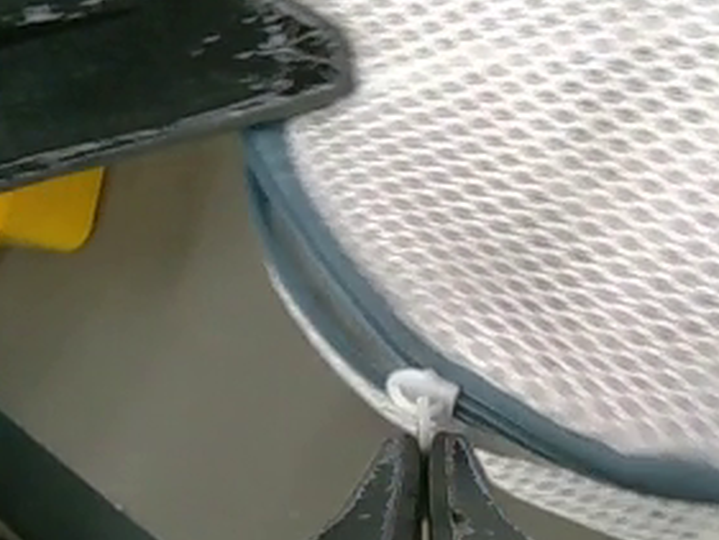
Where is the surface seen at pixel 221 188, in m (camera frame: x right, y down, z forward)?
(-0.044, -0.026, 0.334)

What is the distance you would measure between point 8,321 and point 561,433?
10.31 inches

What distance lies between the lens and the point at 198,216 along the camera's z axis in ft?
1.10

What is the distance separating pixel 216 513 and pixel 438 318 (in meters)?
0.17

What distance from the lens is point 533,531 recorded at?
0.858 feet

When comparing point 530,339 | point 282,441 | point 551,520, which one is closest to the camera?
point 530,339

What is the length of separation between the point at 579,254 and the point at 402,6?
0.05 metres

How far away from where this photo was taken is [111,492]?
0.33 m

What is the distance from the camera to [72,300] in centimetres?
35.2

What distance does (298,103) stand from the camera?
17.4cm

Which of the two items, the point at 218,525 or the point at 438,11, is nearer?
the point at 438,11

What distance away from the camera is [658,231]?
146mm

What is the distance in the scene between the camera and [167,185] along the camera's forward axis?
0.34 meters

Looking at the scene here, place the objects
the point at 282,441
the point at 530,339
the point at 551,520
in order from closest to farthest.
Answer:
the point at 530,339 < the point at 551,520 < the point at 282,441

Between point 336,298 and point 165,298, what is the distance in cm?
17.0

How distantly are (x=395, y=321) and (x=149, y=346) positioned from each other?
0.596 ft

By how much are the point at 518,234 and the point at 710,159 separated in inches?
1.25

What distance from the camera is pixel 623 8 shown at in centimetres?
15.4

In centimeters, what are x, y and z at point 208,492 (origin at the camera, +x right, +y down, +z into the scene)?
(-4.6, 6.8, 31.0)

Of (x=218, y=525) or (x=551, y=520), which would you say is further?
(x=218, y=525)

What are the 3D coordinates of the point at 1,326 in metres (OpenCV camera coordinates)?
(-0.125, 0.020, 0.364)

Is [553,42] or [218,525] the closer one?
[553,42]

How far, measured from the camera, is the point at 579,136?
15.5 cm
